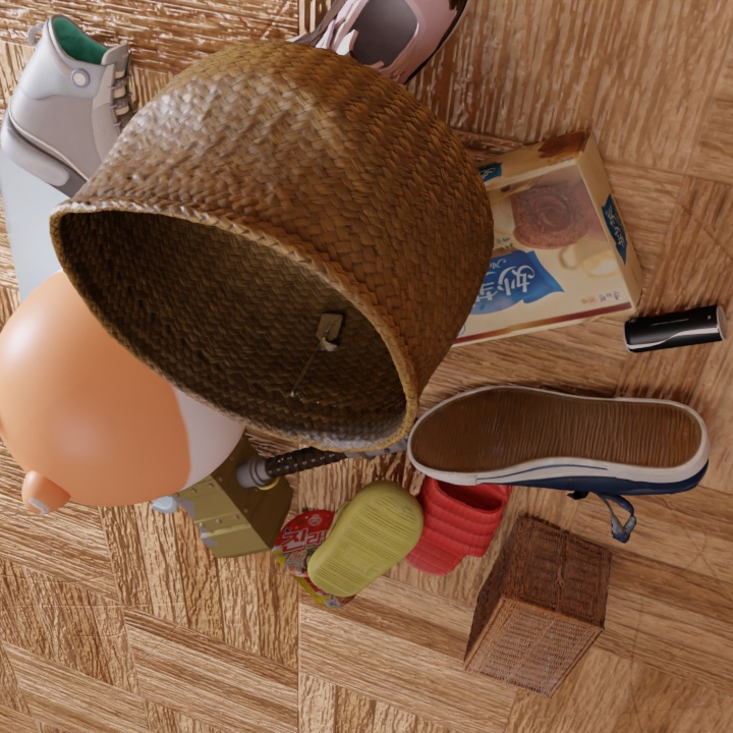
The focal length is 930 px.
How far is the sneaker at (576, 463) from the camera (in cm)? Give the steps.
Edges: (406, 446), (704, 474)
Actual size across the line of sight ≈ 30.3 cm
Size in pixels = √((704 − 406)² + (474 − 446)²) = 299 px
Distance = focal length × actual size ÷ size in pixels = 930 × 30.3 ÷ 299 = 94.2 cm
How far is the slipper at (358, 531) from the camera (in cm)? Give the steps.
Edges: (410, 493), (319, 589)
Actual size across the line of sight ≈ 15.6 cm
Size in pixels = √((410 − 319)² + (589 − 493)²) = 132 px
Distance = focal length × actual size ÷ size in pixels = 930 × 15.6 ÷ 132 = 109.9 cm
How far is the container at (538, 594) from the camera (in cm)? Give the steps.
Edges: (570, 533), (512, 685)
Actual size across the line of sight ≈ 18.9 cm
Size in pixels = √((570 − 512)² + (685 − 533)²) = 163 px
Distance = focal length × actual size ÷ size in pixels = 930 × 18.9 ÷ 163 = 107.8 cm
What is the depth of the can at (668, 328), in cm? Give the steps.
Edges: (623, 335), (725, 321)
Actual size across the line of sight ≈ 9.0 cm
Size in pixels = √((725 − 623)² + (335 − 321)²) = 103 px
Distance = focal length × actual size ÷ size in pixels = 930 × 9.0 ÷ 103 = 81.3 cm
